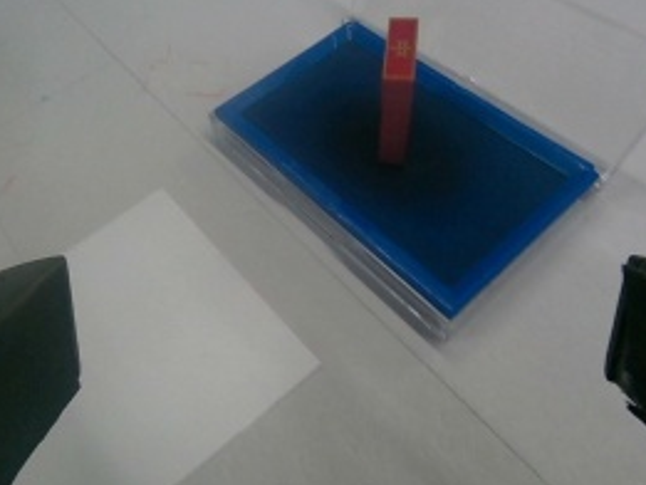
**Question:** Tell me how far into the scene the tray near (434, 194) sits, measured from the camera. Round it.
**Answer:** In this image, the depth of the tray near (434, 194) is roughly 20 cm.

**Question:** Depth of point (162, 174) from the viewer? Round it.
**Answer:** In this image, the depth of point (162, 174) is roughly 23 cm.

**Question:** How far apart, point to point, are the tray near (434, 194) and the small red upright stamp block near (397, 87)? Round it.
**Answer:** A string stretched from the tray near (434, 194) to the small red upright stamp block near (397, 87) would measure 4 cm.

**Question:** Please tell me whether point (325, 115) or point (266, 456) is farther from the camera.
**Answer:** In terms of distance to the camera, between point (325, 115) and point (266, 456) the larger belongs to point (325, 115).

